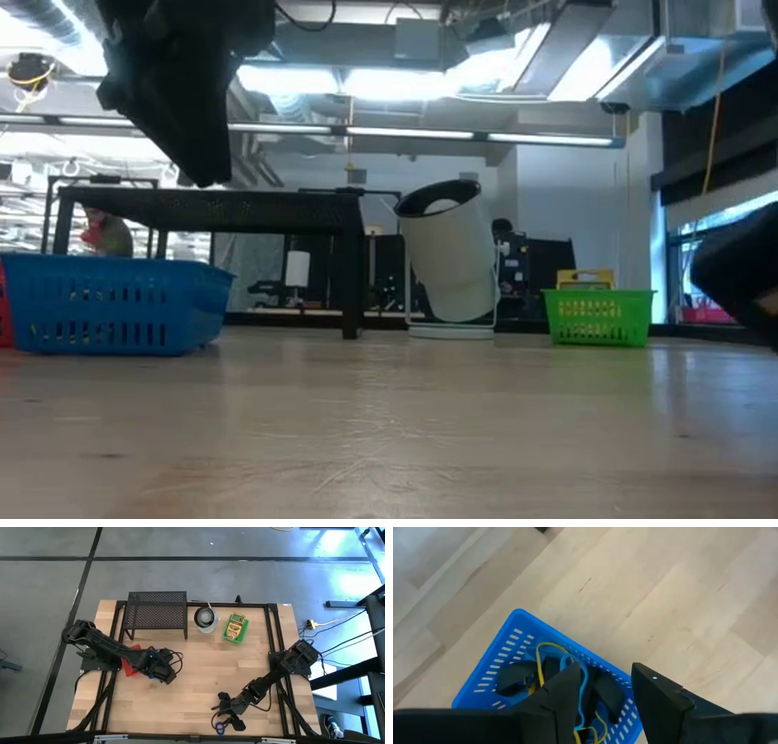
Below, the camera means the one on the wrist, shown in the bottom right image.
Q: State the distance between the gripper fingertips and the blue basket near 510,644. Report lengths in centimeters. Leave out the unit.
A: 12.7
